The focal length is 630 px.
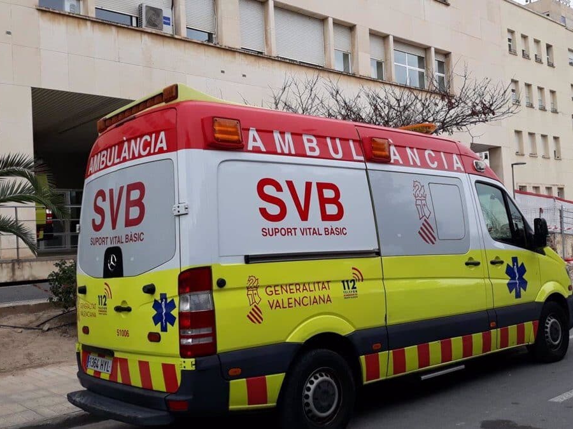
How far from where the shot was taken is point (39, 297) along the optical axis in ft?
36.3

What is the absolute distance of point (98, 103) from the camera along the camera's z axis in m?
16.6

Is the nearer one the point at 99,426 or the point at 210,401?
the point at 210,401

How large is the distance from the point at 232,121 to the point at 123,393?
2.21 m

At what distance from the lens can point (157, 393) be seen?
4.50 m

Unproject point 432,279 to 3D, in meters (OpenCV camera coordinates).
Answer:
(1.39, 0.62, 5.98)

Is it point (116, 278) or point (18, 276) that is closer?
point (116, 278)

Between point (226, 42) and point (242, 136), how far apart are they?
1398cm

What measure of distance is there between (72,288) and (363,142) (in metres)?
5.88

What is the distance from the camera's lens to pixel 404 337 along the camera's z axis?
18.5 ft

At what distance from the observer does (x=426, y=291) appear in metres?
5.88

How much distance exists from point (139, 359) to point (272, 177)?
1.70 metres

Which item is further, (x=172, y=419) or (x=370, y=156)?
(x=370, y=156)

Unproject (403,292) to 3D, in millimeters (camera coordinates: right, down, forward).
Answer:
(1052, 705, 5666)

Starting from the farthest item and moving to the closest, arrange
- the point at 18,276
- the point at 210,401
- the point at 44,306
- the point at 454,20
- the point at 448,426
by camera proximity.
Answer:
the point at 454,20 → the point at 18,276 → the point at 44,306 → the point at 448,426 → the point at 210,401

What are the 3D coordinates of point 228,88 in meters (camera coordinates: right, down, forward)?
(-1.65, -3.60, 17.97)

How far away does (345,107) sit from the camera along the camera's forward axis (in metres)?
15.2

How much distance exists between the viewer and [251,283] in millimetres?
4618

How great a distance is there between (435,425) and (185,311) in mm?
2484

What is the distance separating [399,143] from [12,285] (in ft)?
32.3

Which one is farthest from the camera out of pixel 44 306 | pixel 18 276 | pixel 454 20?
pixel 454 20

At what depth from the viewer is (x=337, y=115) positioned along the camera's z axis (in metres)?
16.1

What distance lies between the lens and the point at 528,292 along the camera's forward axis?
7165 mm
